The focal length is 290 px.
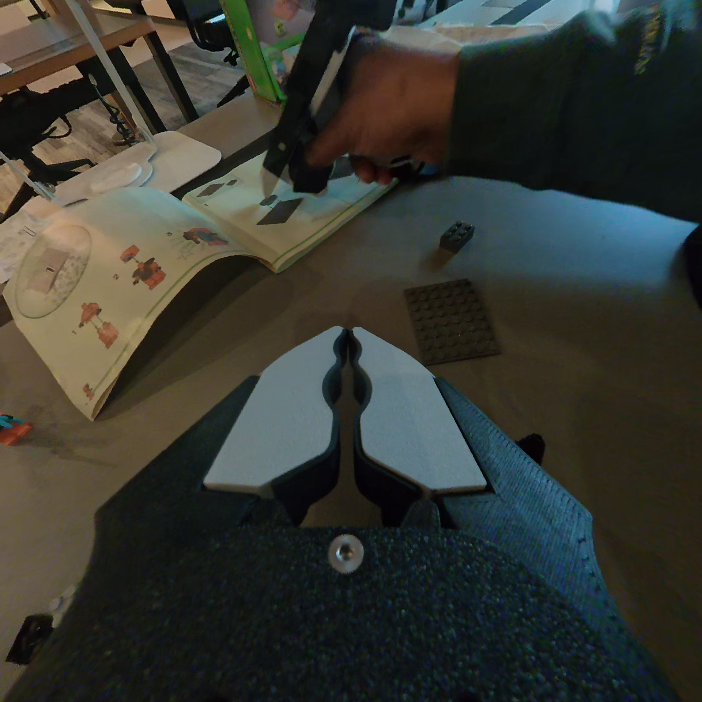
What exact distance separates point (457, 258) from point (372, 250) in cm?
7.0

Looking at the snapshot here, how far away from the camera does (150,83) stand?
2849 mm

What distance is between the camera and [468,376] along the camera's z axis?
182 mm

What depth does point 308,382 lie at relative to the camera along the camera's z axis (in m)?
0.09

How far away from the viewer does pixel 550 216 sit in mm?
241

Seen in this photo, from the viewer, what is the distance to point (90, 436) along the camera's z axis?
19.7cm

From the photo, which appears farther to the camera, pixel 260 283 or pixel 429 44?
pixel 429 44

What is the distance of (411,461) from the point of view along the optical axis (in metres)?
0.07

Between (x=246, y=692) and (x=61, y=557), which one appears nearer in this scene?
(x=246, y=692)

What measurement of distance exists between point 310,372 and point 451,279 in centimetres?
16.6

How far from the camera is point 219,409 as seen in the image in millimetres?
82

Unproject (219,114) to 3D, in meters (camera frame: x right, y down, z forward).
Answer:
(-0.199, -0.357, 0.445)

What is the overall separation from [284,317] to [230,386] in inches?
2.51

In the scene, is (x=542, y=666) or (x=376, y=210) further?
(x=376, y=210)

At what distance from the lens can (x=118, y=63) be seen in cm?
113.5

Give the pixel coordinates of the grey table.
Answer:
(569, 340)

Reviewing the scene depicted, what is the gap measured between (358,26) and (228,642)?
10.50 inches

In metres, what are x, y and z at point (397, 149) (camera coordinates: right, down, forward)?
(0.034, -0.148, 0.217)
